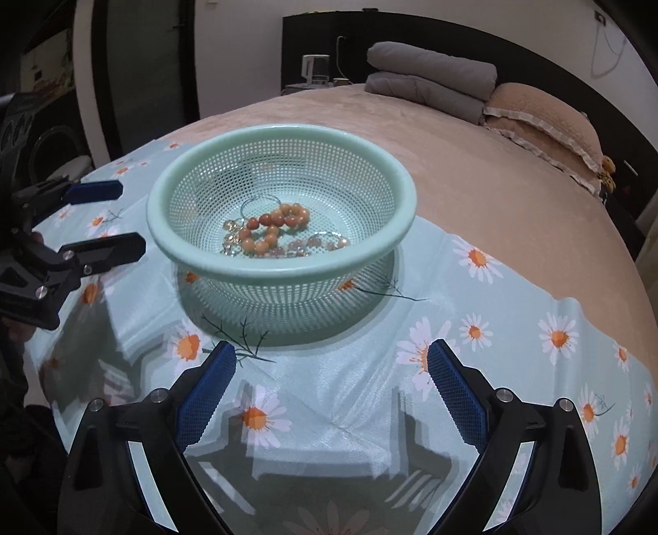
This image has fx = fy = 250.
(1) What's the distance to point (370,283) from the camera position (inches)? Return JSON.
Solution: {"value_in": 8.4}
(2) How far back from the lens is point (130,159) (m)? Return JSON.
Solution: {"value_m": 0.412}
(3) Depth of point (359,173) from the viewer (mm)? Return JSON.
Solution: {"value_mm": 241}
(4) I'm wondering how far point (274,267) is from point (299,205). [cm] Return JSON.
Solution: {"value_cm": 14.8}
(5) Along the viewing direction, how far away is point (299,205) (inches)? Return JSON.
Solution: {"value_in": 9.8}
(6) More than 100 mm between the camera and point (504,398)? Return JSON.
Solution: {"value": false}
